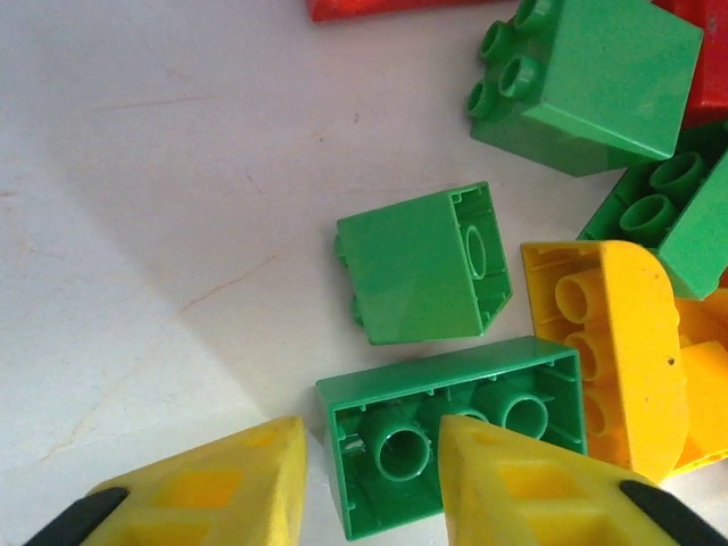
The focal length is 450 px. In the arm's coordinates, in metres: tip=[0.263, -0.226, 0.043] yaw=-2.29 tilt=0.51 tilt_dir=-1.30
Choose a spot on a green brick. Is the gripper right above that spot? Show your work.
Green brick: pixel (423, 258)
Going straight down, the gripper lands at: (362, 426)
Offset right in the picture ~ 0.012 m
Offset up in the picture ~ 0.037 m
Picture right, in the arm's axes = (cos(yaw), sin(yaw)) = (cos(-2.29), sin(-2.29)) = (-0.659, -0.752)
Picture up, in the arm's axes = (-sin(yaw), cos(yaw)) = (0.752, -0.659)
Move = offset right * picture right + offset up * picture up = 0.012 * (-0.659, -0.752) + 0.037 * (0.752, -0.659) = (0.020, -0.033) m
New position = tip + move = (0.263, -0.226) + (0.020, -0.033) = (0.283, -0.259) m
Length of the move = sqrt(0.020**2 + (-0.033)**2) = 0.039 m
Lined up (within 0.02 m)? 0.039 >= 0.02, so no
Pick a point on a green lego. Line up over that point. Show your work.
Green lego: pixel (582, 90)
Going straight down, the gripper lands at: (362, 426)
Offset right in the picture ~ 0.047 m
Offset up in the picture ~ 0.075 m
Picture right, in the arm's axes = (cos(yaw), sin(yaw)) = (cos(-2.29), sin(-2.29)) = (-0.659, -0.752)
Picture up, in the arm's axes = (-sin(yaw), cos(yaw)) = (0.752, -0.659)
Move = offset right * picture right + offset up * picture up = 0.047 * (-0.659, -0.752) + 0.075 * (0.752, -0.659) = (0.025, -0.085) m
New position = tip + move = (0.263, -0.226) + (0.025, -0.085) = (0.288, -0.311) m
Length of the move = sqrt(0.025**2 + (-0.085)**2) = 0.089 m
Lined up already (within 0.02 m)? 0.089 >= 0.02, so no
